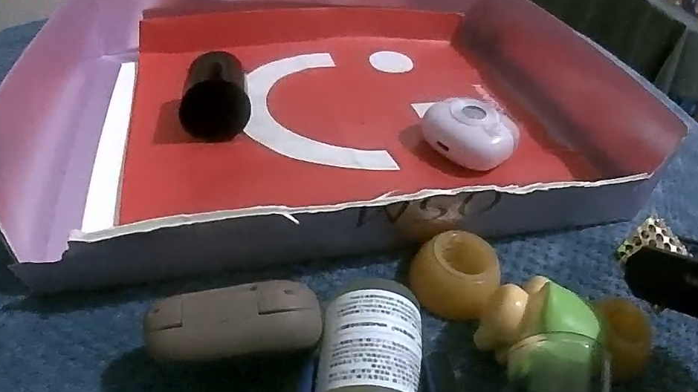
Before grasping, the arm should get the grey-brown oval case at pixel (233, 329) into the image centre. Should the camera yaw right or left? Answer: left
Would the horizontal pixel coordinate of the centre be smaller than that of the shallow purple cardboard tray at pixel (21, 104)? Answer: no
